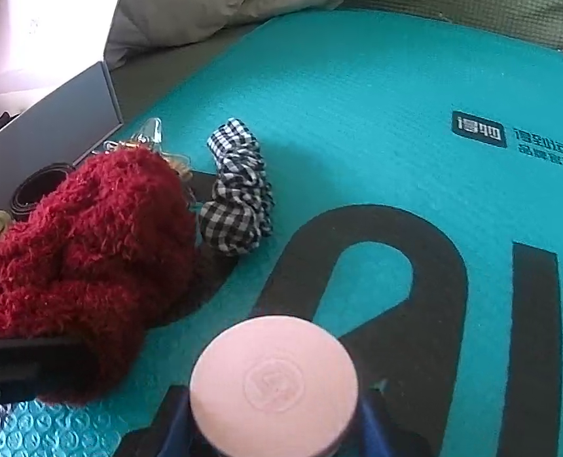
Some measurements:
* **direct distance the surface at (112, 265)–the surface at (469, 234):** 15.8 centimetres.
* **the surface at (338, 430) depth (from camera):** 10.0 centimetres.
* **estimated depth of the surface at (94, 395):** 12.5 centimetres.
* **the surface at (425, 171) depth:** 21.7 centimetres.
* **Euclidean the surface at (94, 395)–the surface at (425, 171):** 19.8 centimetres.
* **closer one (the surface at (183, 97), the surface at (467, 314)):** The surface at (467, 314).
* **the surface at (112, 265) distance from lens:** 13.4 centimetres.
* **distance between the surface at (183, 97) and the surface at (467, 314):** 26.4 centimetres.
